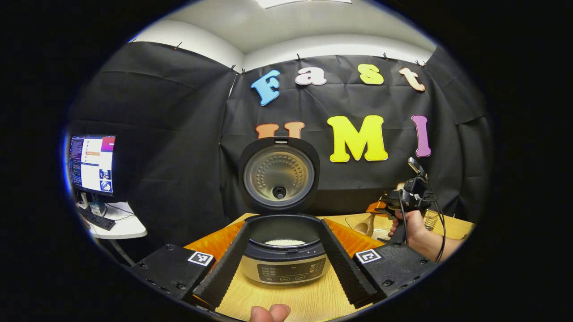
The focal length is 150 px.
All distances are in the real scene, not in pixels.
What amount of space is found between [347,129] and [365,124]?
120mm

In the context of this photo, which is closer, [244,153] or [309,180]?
[244,153]

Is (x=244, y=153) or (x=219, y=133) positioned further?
(x=219, y=133)

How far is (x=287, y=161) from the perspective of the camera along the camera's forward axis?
376 mm

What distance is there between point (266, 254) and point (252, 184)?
22.2cm

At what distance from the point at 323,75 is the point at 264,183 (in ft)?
2.992

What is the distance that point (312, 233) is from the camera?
0.322 meters

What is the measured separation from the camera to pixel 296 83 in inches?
33.75

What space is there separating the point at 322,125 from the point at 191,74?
1024 mm

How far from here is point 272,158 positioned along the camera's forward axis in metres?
0.367

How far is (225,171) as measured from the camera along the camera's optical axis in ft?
2.946

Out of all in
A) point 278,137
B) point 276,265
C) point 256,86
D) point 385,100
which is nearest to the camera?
point 276,265

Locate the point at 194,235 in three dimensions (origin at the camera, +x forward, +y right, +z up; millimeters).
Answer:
(685, -605, -549)

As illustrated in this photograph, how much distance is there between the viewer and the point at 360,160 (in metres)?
0.698

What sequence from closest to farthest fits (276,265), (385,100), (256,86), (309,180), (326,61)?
(276,265) → (309,180) → (385,100) → (326,61) → (256,86)

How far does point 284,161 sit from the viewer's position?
1.231 ft

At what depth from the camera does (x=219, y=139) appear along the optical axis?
36.44 inches

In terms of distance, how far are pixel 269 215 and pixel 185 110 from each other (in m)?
0.910

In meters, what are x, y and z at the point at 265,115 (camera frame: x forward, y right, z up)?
(0.916, -0.141, 0.371)

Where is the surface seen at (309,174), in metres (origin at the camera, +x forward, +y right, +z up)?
(0.389, 0.065, -0.036)

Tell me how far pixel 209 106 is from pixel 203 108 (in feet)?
0.171

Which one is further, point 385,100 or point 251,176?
point 385,100

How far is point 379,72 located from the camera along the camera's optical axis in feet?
2.061
